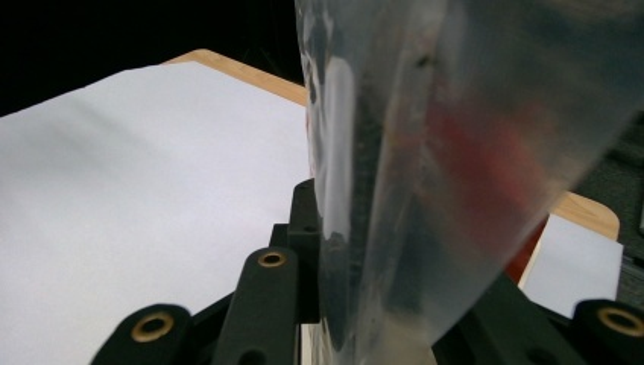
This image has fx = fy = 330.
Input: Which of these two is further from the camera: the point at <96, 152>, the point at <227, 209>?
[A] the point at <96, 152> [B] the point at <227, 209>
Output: [A]
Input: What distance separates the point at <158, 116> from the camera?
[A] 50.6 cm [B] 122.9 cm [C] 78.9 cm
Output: [A]
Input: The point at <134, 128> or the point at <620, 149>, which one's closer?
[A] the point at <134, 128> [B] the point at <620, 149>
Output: [A]
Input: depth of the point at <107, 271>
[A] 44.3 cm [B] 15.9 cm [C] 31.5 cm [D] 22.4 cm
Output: [C]
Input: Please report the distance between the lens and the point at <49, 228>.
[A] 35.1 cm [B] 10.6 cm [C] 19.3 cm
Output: [A]
